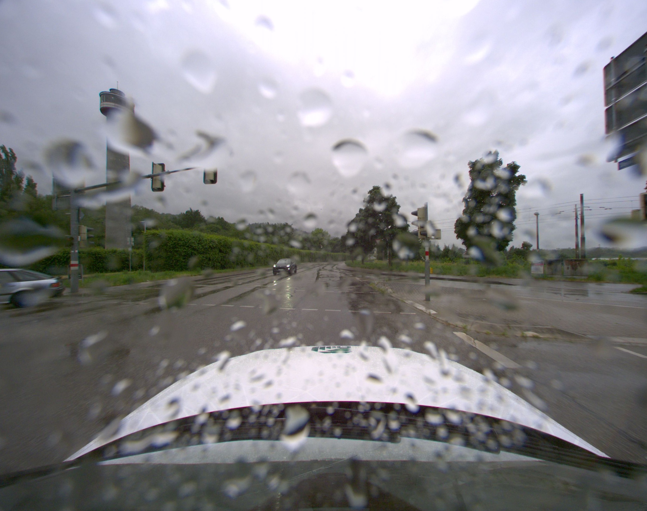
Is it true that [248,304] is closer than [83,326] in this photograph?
No

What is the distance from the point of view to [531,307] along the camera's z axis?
7.33 meters

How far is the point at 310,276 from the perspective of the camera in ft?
64.1

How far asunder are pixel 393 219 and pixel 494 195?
9151 millimetres

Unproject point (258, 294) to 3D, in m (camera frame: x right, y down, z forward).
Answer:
(-2.90, 1.67, 10.17)

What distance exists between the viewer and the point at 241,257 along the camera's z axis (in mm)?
32078

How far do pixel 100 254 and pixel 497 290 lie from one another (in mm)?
33604

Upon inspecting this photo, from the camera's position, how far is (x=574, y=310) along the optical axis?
6799mm

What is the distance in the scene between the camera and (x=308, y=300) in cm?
869

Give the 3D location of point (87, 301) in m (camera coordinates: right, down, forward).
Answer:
(-9.38, 1.83, 9.46)

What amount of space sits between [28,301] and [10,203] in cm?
9245

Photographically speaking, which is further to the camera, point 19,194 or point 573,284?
point 19,194

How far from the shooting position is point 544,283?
47.0 feet

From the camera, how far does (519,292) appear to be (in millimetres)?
10715

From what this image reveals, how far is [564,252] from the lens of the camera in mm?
73810

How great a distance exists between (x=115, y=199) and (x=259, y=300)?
71.6 metres

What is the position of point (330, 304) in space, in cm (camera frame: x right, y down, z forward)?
(9, 160, 776)

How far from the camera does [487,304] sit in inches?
298

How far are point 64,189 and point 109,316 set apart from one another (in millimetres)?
11614

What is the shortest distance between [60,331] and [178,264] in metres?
19.9

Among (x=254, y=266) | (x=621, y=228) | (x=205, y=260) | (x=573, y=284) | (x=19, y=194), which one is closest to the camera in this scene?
(x=621, y=228)

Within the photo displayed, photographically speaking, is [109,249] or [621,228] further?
[109,249]

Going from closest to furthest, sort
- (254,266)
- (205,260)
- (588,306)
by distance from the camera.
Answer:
(588,306) < (205,260) < (254,266)
